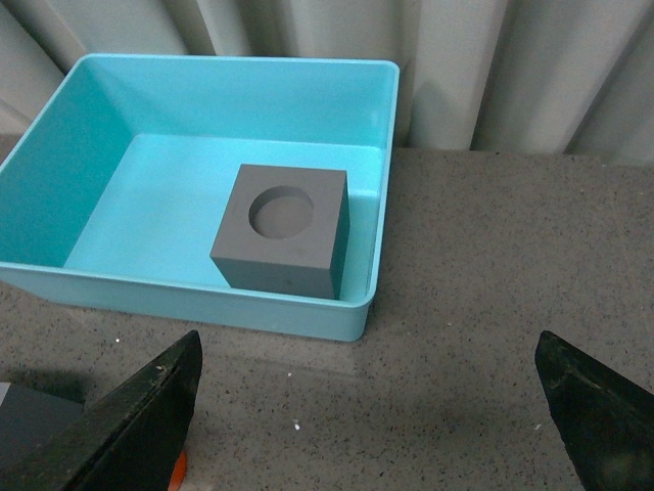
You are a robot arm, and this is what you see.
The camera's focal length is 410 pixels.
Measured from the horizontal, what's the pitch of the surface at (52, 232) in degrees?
88
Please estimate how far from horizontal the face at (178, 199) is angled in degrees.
1
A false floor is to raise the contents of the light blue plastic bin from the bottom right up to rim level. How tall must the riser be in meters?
0.099
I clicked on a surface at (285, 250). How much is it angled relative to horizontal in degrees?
1
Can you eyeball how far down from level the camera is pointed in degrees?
58
